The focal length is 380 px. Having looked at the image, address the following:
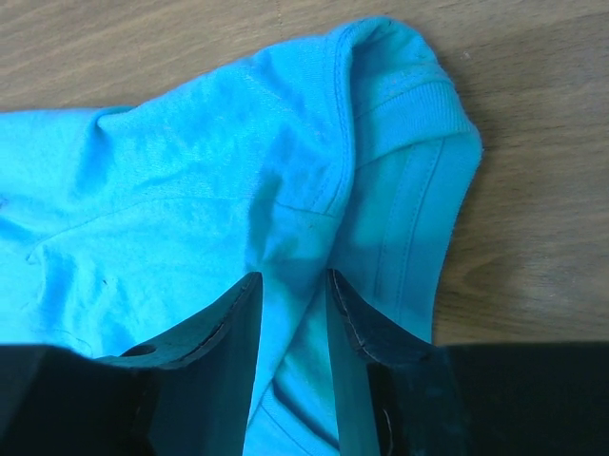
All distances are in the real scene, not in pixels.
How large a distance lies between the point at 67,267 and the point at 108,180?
76 millimetres

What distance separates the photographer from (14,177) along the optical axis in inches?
8.56

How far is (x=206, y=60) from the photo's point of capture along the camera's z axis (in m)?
0.15

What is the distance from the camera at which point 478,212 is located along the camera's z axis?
128mm

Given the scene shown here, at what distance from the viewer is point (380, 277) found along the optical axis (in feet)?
0.48

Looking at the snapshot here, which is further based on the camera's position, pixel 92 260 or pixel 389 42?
pixel 92 260

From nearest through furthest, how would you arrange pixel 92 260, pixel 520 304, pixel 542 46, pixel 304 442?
pixel 542 46 < pixel 520 304 < pixel 304 442 < pixel 92 260

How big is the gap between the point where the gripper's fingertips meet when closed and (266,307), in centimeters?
2.5

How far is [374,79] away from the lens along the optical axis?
125 millimetres

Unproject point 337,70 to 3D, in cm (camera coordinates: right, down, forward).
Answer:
(1.0, -5.2, 12.2)

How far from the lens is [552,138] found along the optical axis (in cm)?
11.3

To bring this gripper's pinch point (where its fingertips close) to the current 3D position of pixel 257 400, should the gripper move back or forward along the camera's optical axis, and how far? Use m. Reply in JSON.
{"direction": "forward", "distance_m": 0.037}

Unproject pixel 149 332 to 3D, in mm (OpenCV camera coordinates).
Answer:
(-88, 57, 211)

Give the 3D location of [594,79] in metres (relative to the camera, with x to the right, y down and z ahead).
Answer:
(0.082, -0.043, 0.106)

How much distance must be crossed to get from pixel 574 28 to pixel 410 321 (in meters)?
0.11

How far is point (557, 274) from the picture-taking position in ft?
0.40

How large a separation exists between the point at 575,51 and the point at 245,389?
134 millimetres

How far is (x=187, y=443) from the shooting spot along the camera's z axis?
6.4 centimetres

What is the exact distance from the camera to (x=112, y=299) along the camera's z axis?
0.22 meters

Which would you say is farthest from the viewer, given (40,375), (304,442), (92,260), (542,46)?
(92,260)

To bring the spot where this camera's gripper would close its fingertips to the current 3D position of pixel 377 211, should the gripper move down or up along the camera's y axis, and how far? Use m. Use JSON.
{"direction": "up", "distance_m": 0.026}

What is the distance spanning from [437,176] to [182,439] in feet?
0.35

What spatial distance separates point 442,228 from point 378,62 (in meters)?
0.06

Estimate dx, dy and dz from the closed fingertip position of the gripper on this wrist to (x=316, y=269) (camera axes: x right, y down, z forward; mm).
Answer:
(9, -4, 4)

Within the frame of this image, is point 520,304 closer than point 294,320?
Yes

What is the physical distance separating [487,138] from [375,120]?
0.120 feet

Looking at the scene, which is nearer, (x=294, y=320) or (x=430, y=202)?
(x=430, y=202)
